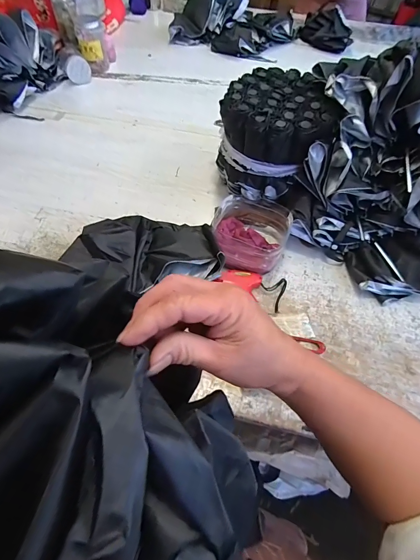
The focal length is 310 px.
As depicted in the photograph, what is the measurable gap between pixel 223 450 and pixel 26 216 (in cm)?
76.6

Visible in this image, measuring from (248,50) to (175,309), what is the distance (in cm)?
152.7

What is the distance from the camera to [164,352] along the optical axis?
194 millimetres

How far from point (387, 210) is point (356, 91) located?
0.801ft

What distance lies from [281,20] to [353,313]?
4.700ft

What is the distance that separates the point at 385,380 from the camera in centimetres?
57.0

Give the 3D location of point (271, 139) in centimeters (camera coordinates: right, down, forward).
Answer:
(12.1, -27.5, 60.8)

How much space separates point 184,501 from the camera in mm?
161

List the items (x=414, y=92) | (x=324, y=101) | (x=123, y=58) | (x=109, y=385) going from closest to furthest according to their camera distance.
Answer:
(x=109, y=385) < (x=414, y=92) < (x=324, y=101) < (x=123, y=58)

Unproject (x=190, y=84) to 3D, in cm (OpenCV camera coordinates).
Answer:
(-7.4, -74.3, 118.3)

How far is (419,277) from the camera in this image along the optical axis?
2.177 ft

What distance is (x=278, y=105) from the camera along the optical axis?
648mm

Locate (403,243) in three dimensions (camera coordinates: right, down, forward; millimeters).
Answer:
(424, -81, 682)

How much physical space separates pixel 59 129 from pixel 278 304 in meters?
0.877

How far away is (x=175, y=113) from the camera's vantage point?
3.949 feet

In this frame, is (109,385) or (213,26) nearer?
(109,385)

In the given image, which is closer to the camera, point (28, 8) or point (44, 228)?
point (44, 228)

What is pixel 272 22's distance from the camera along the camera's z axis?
1.375 meters

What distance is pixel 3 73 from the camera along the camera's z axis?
1.012 metres

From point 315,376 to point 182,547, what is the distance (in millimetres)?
134

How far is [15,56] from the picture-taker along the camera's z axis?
1024 mm

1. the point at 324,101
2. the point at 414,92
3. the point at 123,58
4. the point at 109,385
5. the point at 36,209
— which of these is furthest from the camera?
the point at 123,58

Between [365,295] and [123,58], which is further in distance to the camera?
[123,58]
